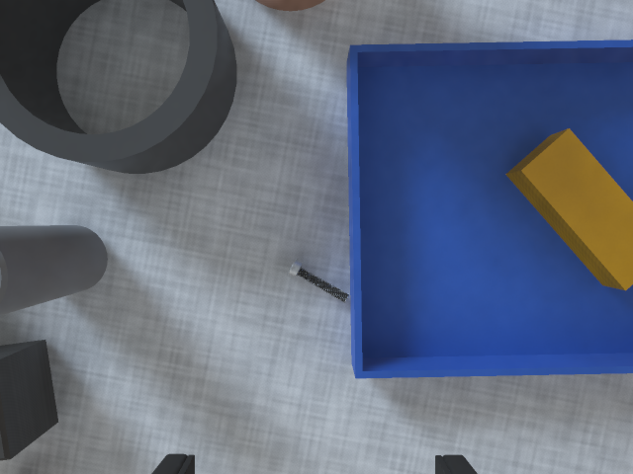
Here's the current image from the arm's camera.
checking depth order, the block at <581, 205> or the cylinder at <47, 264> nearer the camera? It looks like the cylinder is nearer.
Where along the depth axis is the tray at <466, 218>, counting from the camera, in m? Roughly 0.238 m from the viewpoint.
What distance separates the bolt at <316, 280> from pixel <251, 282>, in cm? 3.2 cm or so.
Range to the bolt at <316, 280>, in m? It's 0.236 m away.
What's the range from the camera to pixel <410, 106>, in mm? I'd estimate 237 mm.
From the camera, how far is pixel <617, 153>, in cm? It's roughly 23.8 cm from the lens.
